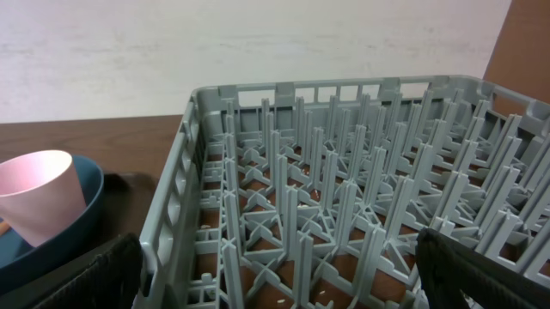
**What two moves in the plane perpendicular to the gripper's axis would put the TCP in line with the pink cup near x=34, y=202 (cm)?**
21.7 to the left, then 7.4 down

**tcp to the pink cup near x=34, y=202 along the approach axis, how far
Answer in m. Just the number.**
0.136

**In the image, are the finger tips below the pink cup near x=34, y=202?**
yes

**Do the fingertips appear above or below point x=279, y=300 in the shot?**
above

